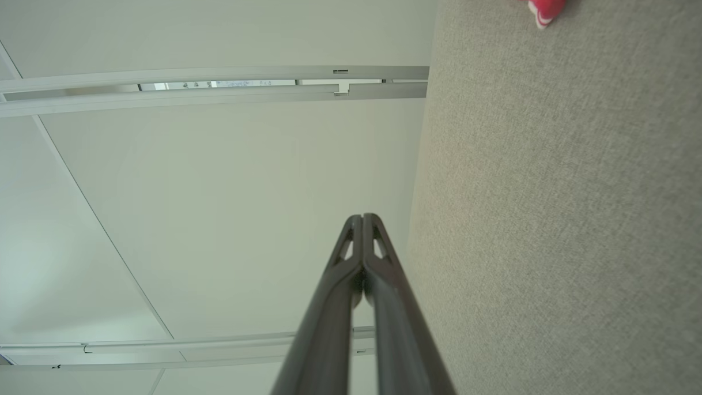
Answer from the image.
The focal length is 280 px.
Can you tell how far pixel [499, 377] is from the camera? I'd say 23.4cm.
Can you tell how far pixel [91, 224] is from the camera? I'd say 86.4cm.
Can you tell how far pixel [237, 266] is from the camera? I'd say 100.5cm.
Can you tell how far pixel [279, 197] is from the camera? I'd say 86.7cm.
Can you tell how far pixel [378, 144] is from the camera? I'd say 79.6cm.
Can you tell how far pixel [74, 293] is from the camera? I'd say 102.0cm.
